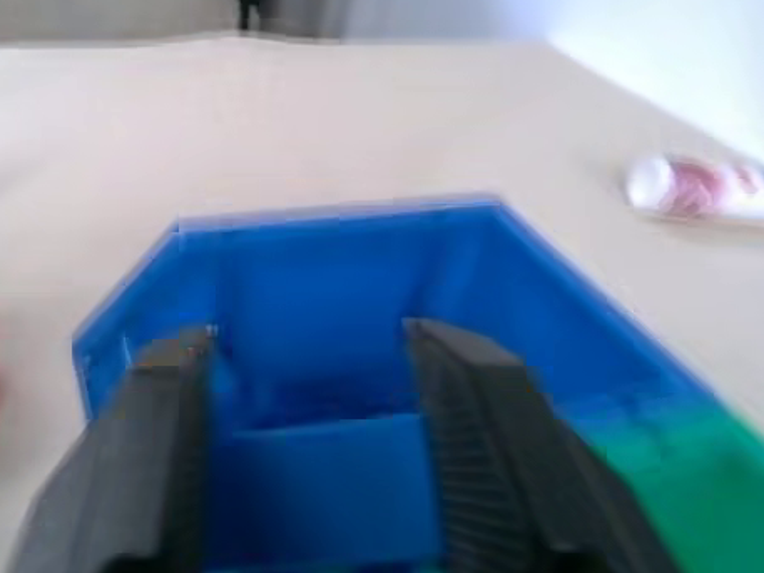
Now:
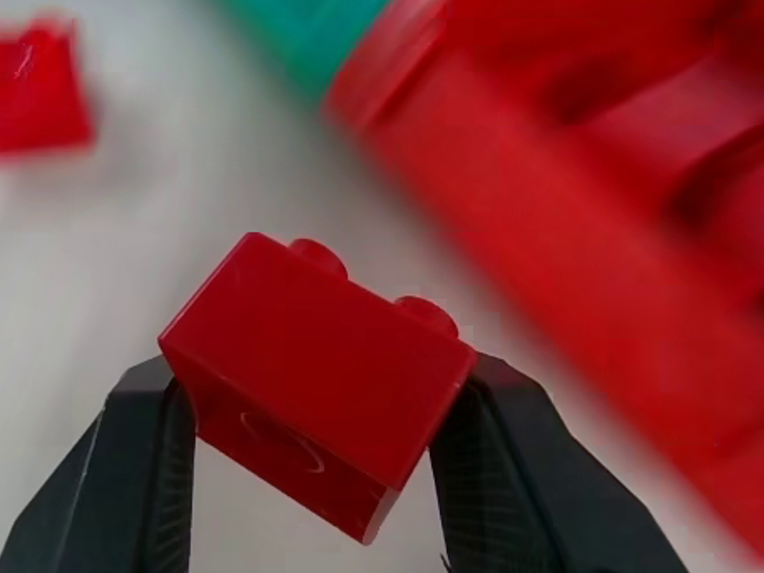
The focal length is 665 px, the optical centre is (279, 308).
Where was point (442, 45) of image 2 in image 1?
out of view
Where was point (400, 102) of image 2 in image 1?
out of view
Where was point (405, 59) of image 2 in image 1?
out of view
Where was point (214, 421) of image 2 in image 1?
on the gripper
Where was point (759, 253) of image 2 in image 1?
out of view
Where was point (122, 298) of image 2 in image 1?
out of view
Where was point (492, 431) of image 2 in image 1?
on the gripper
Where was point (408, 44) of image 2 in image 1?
out of view
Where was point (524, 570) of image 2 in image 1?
on the gripper
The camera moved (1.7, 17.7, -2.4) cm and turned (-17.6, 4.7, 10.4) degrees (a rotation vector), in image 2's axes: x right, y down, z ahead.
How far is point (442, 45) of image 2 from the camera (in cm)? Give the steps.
In image 1: out of view, so can't triangulate
Depth by eye ≈ 14.5 cm
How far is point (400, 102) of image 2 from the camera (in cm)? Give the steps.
In image 1: out of view, so can't triangulate
Depth by eye ≈ 15.1 cm
